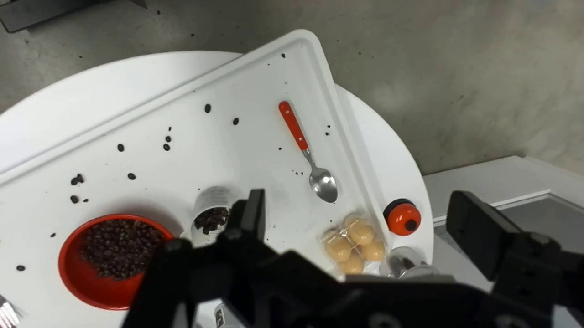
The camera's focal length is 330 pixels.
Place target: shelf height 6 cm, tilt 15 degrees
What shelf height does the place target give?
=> 6 cm
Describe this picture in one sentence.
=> A black gripper reaches over a white tray on a round white table, with a red bowl of dark beans, a clear cup, a red-handled spoon, some eggs and scattered beans in view.
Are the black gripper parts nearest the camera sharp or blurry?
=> Somewhat blurry
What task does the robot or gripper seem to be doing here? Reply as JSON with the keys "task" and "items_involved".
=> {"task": "moving or pouring small dark beans", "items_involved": ["clear cup", "red bowl", "dark beans"]}
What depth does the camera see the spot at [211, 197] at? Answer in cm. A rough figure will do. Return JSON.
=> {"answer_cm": 52}
